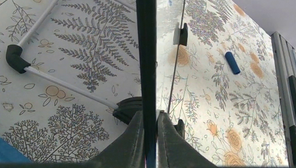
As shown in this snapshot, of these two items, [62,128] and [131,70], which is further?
[131,70]

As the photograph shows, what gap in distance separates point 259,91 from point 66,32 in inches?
13.63

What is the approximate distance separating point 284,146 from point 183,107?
0.21 meters

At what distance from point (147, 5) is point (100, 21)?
0.23 m

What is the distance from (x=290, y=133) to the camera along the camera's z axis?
1.370ft

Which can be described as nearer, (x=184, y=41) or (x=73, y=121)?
(x=73, y=121)

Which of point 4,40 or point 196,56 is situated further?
point 196,56

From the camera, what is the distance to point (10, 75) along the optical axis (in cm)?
20.0

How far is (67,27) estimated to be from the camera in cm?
26.3

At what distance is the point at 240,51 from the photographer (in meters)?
0.50

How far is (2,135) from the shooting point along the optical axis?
0.567ft

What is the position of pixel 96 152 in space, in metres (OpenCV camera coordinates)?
(-0.042, 0.056, 0.204)

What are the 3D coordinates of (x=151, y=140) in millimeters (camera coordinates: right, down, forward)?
(2, 26, 114)

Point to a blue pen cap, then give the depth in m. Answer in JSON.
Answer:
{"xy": [232, 62], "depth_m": 0.433}

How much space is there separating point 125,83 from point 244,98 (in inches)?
8.85

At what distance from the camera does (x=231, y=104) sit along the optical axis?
364 mm

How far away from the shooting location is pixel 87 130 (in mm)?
211

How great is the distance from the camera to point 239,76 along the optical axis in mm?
433
